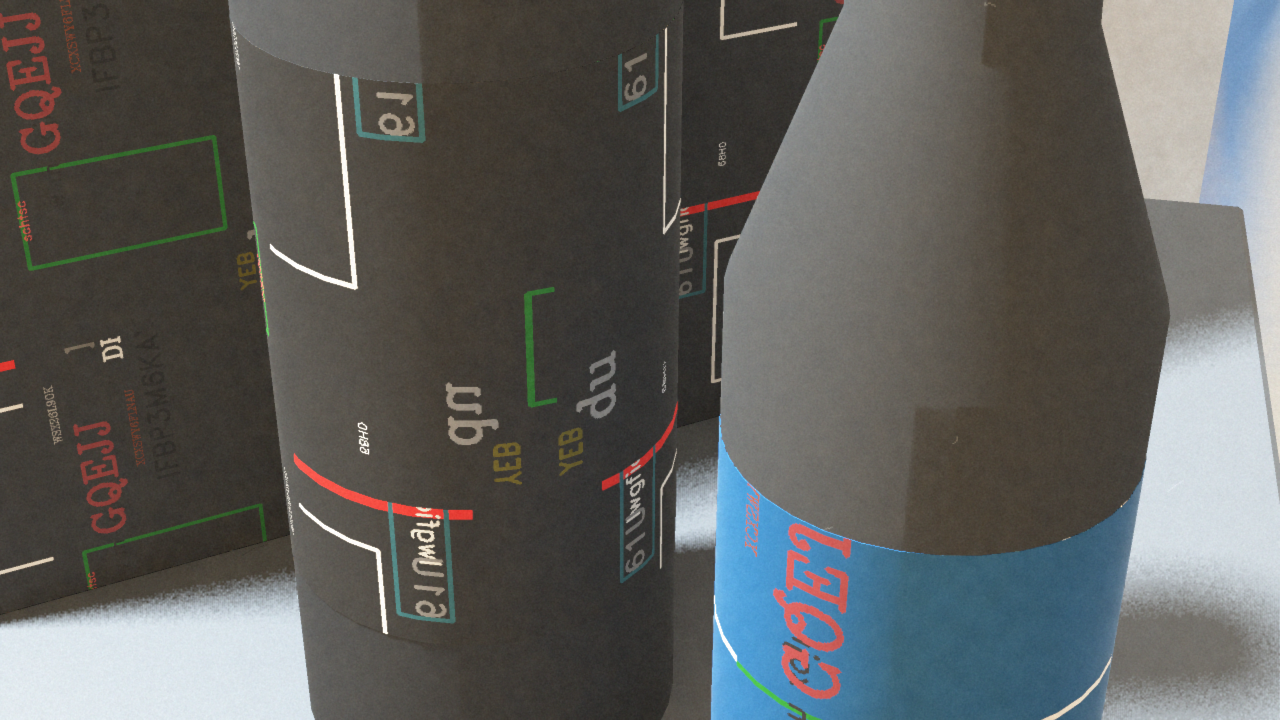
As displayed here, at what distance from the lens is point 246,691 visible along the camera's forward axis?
15.45 inches

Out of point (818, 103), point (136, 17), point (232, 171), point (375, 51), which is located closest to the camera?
point (818, 103)

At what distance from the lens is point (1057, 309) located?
0.231 metres

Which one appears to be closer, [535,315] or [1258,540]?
[535,315]

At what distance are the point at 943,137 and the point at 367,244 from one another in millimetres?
112

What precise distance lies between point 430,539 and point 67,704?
107mm

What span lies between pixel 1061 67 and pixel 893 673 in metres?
0.084

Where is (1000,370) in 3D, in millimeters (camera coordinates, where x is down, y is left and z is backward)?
(1, -44, -231)

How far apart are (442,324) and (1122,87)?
54.1cm

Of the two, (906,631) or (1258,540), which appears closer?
(906,631)

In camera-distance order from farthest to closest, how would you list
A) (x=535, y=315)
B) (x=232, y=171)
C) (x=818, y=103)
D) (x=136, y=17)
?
(x=232, y=171), (x=136, y=17), (x=535, y=315), (x=818, y=103)

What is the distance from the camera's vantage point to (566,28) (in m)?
0.288

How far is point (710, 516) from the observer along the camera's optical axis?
1.461 ft

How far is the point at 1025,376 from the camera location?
0.232 metres

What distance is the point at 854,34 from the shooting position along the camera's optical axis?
233 mm

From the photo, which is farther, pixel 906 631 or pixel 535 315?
pixel 535 315

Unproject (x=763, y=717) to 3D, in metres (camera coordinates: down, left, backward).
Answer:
(0.052, -0.018, -0.273)

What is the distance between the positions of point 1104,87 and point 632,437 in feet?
0.423

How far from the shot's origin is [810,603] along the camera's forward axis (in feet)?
0.839

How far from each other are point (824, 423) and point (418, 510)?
110 mm

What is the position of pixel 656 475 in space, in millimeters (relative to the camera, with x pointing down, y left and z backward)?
(21, -3, -350)

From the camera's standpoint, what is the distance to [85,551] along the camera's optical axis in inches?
16.33

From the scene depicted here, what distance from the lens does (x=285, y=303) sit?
1.059ft
